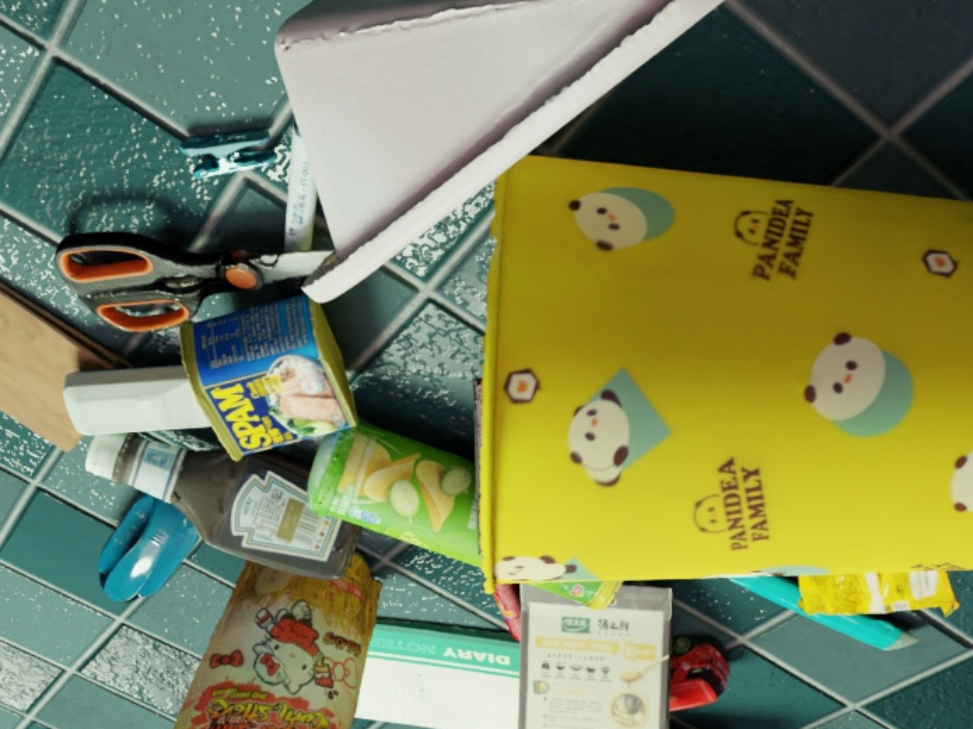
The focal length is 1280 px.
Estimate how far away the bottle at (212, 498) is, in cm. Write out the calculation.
Edge pixels: (86, 450), (356, 540)
True size across the line of sight ≈ 20.1 cm
Size in pixels = sqrt((356 - 86)^2 + (540 - 450)^2) = 285 px
Depth = focal length * true size / size in pixels = 1280 * 20.1 / 285 = 90.3 cm
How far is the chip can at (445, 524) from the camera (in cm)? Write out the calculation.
Edge pixels: (308, 477), (620, 586)
True size across the line of sight ≈ 22.6 cm
Size in pixels = sqrt((620 - 308)^2 + (586 - 477)^2) = 330 px
Depth = focal length * true size / size in pixels = 1280 * 22.6 / 330 = 87.7 cm
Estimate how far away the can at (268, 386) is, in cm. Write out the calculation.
Edge pixels: (194, 395), (342, 358)
True size across the line of sight ≈ 9.5 cm
Size in pixels = sqrt((342 - 194)^2 + (395 - 358)^2) = 153 px
Depth = focal length * true size / size in pixels = 1280 * 9.5 / 153 = 79.5 cm
